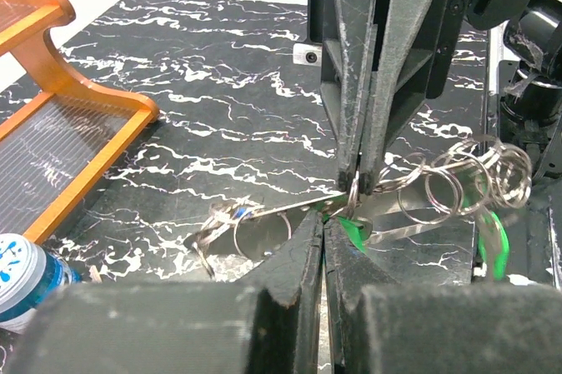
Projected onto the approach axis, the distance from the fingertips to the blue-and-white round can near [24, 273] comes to 0.039 m.
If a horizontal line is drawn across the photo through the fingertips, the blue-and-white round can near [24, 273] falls below it.
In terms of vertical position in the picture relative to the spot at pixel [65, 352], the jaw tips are further up.
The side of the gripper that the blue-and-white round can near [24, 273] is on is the left.
